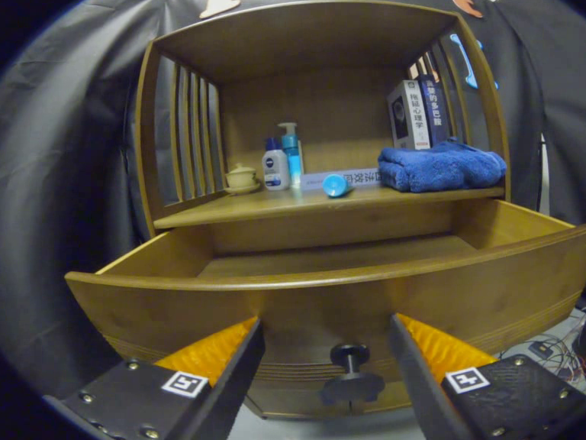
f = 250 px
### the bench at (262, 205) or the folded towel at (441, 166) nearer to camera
folded towel

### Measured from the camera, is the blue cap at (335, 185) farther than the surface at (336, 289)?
Yes.

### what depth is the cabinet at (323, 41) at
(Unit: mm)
403

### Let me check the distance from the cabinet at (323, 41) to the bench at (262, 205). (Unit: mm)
433

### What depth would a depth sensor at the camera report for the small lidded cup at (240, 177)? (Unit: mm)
558

